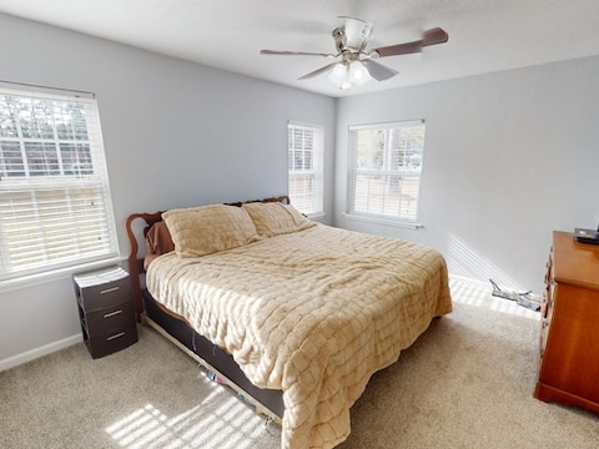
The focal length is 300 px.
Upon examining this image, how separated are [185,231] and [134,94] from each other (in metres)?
1.20

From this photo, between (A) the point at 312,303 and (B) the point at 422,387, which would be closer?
(A) the point at 312,303

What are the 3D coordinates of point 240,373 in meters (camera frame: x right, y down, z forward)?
(-0.33, 0.85, 1.74)

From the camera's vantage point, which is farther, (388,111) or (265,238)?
(388,111)

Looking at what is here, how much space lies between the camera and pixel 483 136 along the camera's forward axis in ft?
10.4

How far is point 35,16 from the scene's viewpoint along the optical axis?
198 centimetres

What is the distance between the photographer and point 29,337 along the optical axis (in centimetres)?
223

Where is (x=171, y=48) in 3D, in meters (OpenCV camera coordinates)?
(-1.04, -1.44, 2.49)

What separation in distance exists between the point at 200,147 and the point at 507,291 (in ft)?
11.6

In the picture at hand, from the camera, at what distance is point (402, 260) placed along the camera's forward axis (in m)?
2.34

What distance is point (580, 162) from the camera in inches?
105

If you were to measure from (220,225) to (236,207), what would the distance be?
1.16 ft

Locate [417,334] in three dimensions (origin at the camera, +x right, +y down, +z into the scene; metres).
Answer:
(0.85, 0.79, 2.13)

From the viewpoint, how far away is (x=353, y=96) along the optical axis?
4.15 metres

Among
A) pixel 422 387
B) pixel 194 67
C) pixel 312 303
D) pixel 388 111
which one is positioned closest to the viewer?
pixel 312 303

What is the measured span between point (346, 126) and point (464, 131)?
62.1 inches

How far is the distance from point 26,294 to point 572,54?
4.65 metres

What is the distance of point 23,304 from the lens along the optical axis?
2.19 meters

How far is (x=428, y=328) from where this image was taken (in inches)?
102

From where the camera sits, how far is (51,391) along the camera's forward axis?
1933 mm

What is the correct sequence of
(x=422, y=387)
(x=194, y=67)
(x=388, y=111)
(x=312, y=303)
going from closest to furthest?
(x=312, y=303) < (x=422, y=387) < (x=194, y=67) < (x=388, y=111)

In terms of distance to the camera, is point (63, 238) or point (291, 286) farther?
point (63, 238)

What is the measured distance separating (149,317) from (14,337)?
33.1 inches
